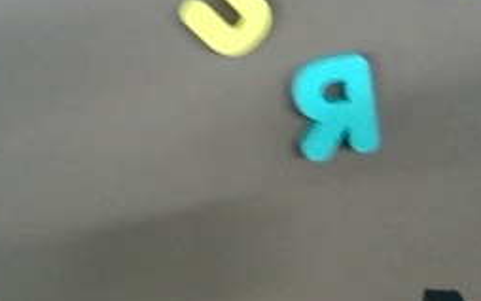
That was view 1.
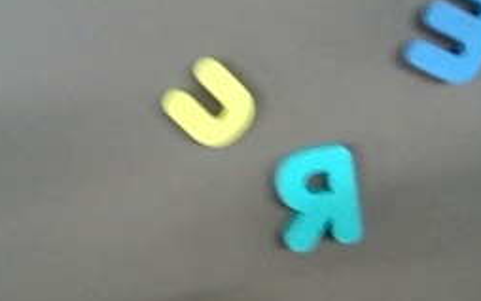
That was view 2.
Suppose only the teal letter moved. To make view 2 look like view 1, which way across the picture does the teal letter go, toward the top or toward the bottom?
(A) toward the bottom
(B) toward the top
(B) toward the top
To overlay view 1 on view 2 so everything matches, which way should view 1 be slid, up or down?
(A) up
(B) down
(B) down
